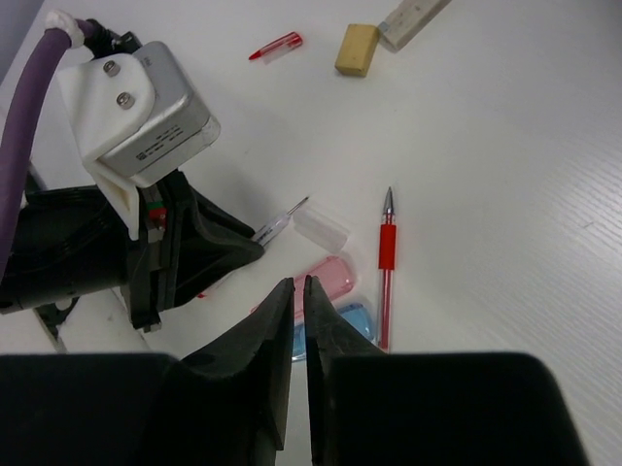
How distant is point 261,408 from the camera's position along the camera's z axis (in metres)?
0.070

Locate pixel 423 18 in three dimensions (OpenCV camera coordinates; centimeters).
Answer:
(7.2, -14.2, 25.0)

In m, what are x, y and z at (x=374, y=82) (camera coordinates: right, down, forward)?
(0.044, -0.109, 0.270)

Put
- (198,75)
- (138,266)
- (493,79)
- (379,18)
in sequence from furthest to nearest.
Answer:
(198,75) > (379,18) > (493,79) > (138,266)

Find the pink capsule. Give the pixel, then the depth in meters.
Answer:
(332, 274), 0.258 meters

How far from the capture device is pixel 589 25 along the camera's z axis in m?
0.214

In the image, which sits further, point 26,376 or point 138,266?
point 138,266

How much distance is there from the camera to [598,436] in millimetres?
192

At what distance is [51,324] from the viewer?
40.7cm

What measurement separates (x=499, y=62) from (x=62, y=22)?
0.228 metres

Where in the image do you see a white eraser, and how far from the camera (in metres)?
(413, 19), 0.251 metres

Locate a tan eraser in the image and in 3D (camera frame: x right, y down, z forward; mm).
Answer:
(356, 49), at (30, -131, 267)

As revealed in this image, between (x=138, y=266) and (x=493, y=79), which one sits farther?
(x=493, y=79)

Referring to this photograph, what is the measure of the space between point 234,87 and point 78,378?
0.330m

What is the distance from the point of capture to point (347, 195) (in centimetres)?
26.9

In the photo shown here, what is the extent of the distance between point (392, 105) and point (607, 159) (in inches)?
5.07

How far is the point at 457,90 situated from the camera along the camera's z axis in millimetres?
244

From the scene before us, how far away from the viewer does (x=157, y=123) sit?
130mm

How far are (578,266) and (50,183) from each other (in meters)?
0.518

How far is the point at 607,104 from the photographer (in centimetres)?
20.6
